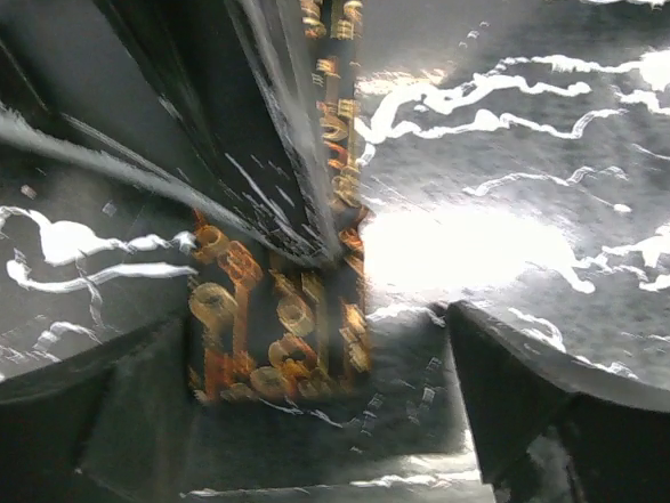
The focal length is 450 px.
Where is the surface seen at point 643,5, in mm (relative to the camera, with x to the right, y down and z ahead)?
(117, -94, 167)

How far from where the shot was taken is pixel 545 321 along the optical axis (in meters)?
0.158

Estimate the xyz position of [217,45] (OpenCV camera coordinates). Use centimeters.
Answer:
(-2.1, -3.7, 8.1)

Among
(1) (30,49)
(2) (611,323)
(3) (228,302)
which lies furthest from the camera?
(2) (611,323)

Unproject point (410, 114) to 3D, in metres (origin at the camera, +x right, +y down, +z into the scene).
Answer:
(0.027, -0.050, 0.162)

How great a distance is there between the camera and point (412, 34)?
0.164 m

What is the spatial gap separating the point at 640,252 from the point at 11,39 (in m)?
0.193

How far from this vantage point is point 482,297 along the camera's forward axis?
15.8 cm

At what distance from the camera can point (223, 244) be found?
5.50 inches

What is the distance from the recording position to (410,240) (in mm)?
158

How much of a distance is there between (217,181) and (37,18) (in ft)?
0.143

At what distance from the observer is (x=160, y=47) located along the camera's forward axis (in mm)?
80

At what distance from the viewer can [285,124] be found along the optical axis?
0.088 meters

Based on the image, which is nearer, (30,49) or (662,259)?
(30,49)

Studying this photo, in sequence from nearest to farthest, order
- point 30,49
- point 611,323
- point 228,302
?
point 30,49
point 228,302
point 611,323

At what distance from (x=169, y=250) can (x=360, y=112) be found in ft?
0.275

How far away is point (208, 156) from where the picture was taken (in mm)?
99

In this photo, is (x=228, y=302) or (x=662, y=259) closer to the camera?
(x=228, y=302)

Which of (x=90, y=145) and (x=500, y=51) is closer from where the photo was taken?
(x=90, y=145)

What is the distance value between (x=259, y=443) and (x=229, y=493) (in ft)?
0.064

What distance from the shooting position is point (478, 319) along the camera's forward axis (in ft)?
0.415

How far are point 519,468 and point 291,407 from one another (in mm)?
80

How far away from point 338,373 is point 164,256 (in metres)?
0.073
